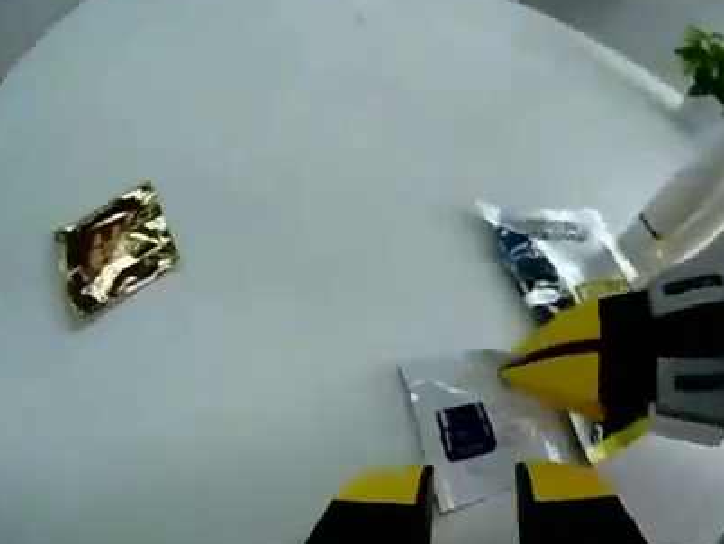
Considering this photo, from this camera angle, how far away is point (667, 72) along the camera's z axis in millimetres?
1640

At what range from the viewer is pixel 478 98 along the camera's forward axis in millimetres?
321

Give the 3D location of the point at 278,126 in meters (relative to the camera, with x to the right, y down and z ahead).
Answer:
(-0.058, -0.091, 0.229)

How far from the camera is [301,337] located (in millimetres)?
154

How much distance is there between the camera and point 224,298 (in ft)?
0.515

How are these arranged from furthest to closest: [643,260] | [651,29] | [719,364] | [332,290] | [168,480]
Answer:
1. [651,29]
2. [643,260]
3. [332,290]
4. [168,480]
5. [719,364]

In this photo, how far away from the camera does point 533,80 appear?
41.1 cm

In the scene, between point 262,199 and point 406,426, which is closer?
point 406,426

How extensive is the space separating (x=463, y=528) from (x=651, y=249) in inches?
8.98

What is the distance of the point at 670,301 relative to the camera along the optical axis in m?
0.110

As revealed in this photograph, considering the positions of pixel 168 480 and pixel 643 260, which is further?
pixel 643 260

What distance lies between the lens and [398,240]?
0.194 m

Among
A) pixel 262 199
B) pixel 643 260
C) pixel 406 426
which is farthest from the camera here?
pixel 643 260

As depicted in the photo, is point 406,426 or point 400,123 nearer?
point 406,426

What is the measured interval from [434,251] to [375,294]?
44 millimetres

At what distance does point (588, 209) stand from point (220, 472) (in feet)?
0.959

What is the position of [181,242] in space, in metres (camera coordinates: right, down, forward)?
(-0.088, -0.015, 0.168)

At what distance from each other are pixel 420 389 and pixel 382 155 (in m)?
0.146

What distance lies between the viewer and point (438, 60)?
0.356 meters

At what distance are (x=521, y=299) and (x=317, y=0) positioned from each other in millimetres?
458

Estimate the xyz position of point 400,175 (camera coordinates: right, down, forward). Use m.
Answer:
(0.022, -0.058, 0.225)

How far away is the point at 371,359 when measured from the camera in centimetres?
15.4

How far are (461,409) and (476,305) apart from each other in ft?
0.180
